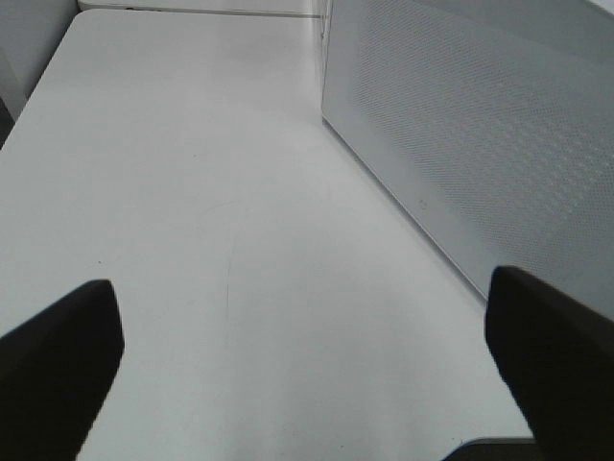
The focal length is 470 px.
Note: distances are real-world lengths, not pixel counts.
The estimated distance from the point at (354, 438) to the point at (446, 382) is 8.3 centimeters.
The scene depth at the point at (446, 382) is 36.0 centimeters.
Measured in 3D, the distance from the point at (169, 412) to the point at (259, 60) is 43.7 centimeters.
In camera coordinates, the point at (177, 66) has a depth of 59.7 centimeters.
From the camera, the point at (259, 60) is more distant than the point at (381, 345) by 23.8 centimeters.
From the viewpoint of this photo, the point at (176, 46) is 62.5 centimeters away.
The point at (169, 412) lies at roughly 33.6 centimeters from the camera.
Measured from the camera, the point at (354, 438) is 33.2 centimeters away.
